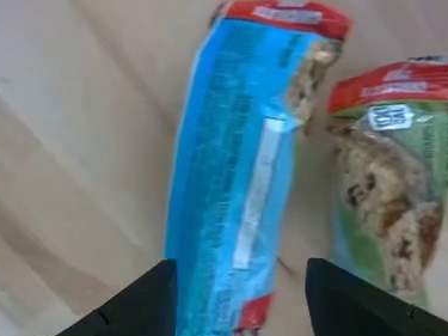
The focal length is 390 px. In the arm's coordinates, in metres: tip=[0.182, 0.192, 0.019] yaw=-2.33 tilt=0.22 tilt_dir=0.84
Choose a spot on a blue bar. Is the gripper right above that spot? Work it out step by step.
Blue bar: pixel (235, 215)
Where the gripper would land: (249, 278)
Gap right in the image: about -0.004 m
Gap up in the image: about 0.019 m
Image right, in the arm's axes = (cos(yaw), sin(yaw)) = (cos(-2.33), sin(-2.33)) = (-0.688, -0.725)
Image up, in the arm's axes = (-sin(yaw), cos(yaw)) = (0.725, -0.688)
Move = gap right * image right + gap up * image up = -0.004 * (-0.688, -0.725) + 0.019 * (0.725, -0.688) = (0.017, -0.010) m
Target = tip + move = (0.182, 0.192) + (0.017, -0.010) = (0.199, 0.182) m
Length of the move = sqrt(0.017^2 + (-0.010)^2) = 0.01972 m
Lined up (within 0.02 m)? 0.01972 < 0.02, so yes
